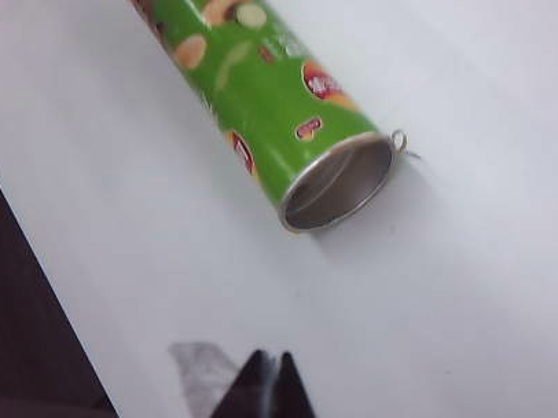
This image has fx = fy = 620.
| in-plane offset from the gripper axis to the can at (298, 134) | left by 1.0 centimeters, down by 8.1 centimeters |
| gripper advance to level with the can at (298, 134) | 19.0 centimeters |
